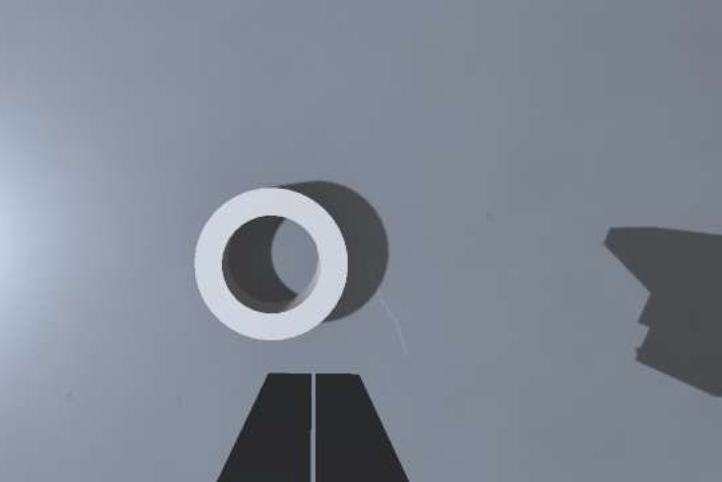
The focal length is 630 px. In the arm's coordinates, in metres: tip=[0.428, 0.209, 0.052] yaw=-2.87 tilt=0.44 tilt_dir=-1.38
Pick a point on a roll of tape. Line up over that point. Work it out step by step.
Roll of tape: at (257, 311)
Spot straight below the gripper: (300, 272)
Gap right in the picture ≈ -0.015 m
Gap up in the picture ≈ -0.009 m
Picture right, in the arm's axes = (cos(yaw), sin(yaw)) = (cos(-2.87), sin(-2.87)) = (-0.963, -0.268)
Picture up, in the arm's axes = (-sin(yaw), cos(yaw)) = (0.268, -0.963)
Move = gap right · picture right + gap up · picture up = -0.015 · (-0.963, -0.268) + (-0.009) · (0.268, -0.963) = (0.012, 0.013) m
New position = tip + move = (0.428, 0.209) + (0.012, 0.013) = (0.440, 0.222) m
Distance to move = √(0.012² + 0.013²) = 0.018 m
Lined up before moving (within 0.02 m)? 0.018 < 0.02, so yes
